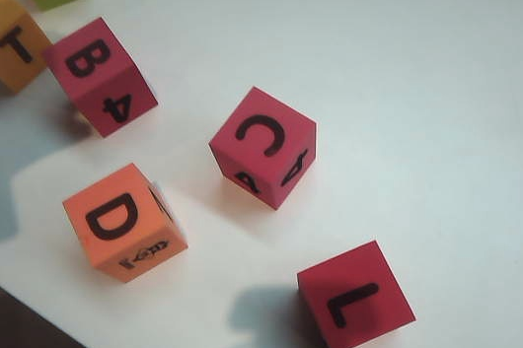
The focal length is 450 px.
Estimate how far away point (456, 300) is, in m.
0.30
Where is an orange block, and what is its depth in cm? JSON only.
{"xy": [127, 234], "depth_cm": 27.5}
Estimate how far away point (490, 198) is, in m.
0.32
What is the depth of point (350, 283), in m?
0.26
